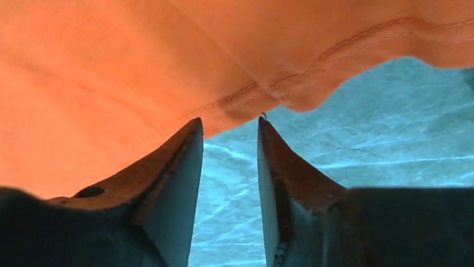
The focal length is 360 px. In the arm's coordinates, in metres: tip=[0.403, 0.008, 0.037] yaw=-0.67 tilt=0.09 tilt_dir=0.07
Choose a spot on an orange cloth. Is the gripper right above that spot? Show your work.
Orange cloth: pixel (127, 3)
Going straight down, the gripper lands at: (227, 91)
Gap right in the picture ≈ -0.034 m
Gap up in the picture ≈ 0.048 m
Picture right, in the arm's axes = (cos(yaw), sin(yaw)) = (cos(-0.67), sin(-0.67)) = (0.784, -0.621)
Picture up, in the arm's axes = (-sin(yaw), cos(yaw)) = (0.621, 0.784)
Move = gap right × picture right + gap up × picture up = -0.034 × (0.784, -0.621) + 0.048 × (0.621, 0.784) = (0.003, 0.059) m
Goal = tip + move = (0.403, 0.008) + (0.003, 0.059) = (0.406, 0.067) m
Length of the move = √(0.003² + 0.059²) = 0.059 m
Lined up (within 0.02 m)? 0.059 ≥ 0.02, so no
